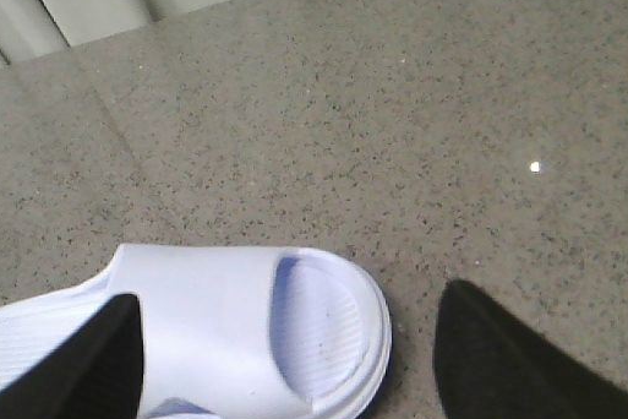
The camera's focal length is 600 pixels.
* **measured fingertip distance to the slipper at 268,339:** 5.4 in
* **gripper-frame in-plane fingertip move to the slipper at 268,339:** 0.3 in to the left, 3.3 in down
